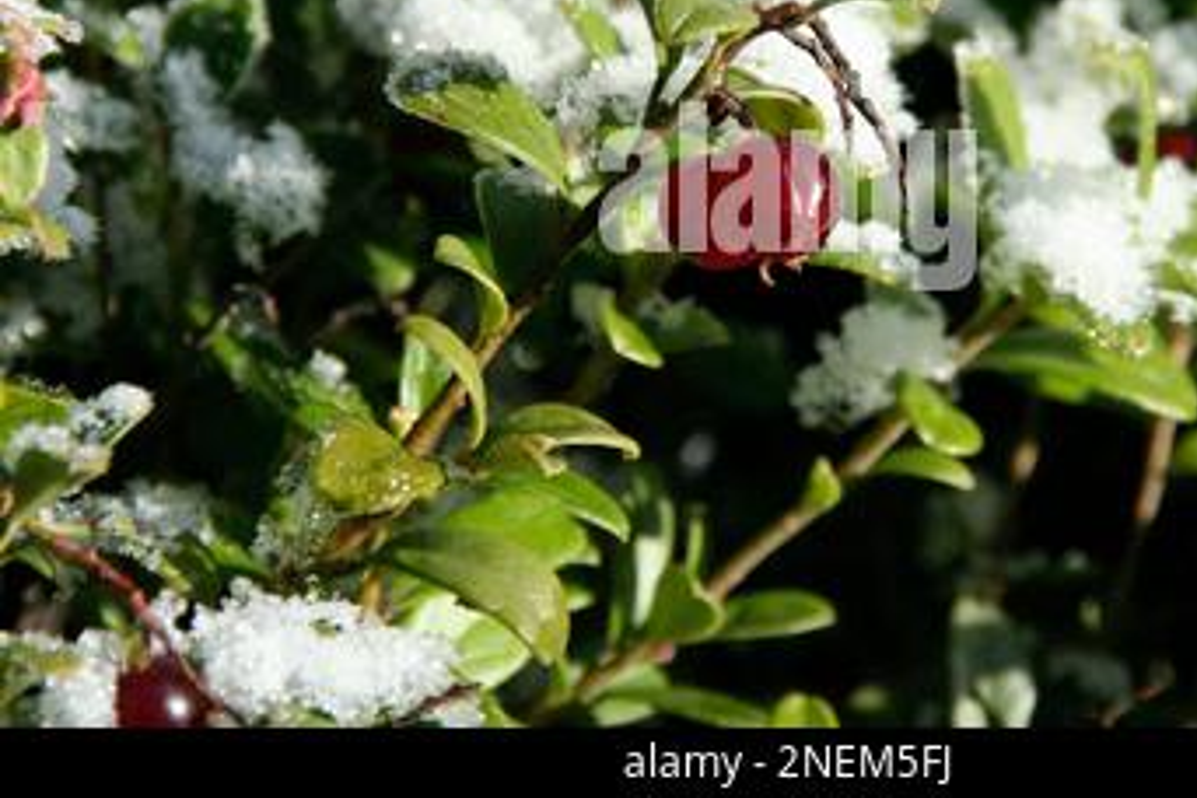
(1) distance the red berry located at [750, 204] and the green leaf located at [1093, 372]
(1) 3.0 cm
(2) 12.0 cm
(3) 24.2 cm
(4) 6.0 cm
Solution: (1) 3.0 cm
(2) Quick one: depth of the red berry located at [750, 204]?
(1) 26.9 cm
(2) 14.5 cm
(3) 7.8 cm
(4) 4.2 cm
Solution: (2) 14.5 cm
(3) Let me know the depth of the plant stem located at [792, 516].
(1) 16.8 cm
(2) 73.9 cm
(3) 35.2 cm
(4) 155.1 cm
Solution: (1) 16.8 cm
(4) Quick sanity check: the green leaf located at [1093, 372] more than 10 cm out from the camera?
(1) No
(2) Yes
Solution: (2) Yes
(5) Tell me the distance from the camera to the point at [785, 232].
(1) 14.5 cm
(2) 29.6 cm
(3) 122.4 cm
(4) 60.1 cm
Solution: (1) 14.5 cm
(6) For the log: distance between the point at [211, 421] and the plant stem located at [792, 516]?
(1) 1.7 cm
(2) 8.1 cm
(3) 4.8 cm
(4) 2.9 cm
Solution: (4) 2.9 cm
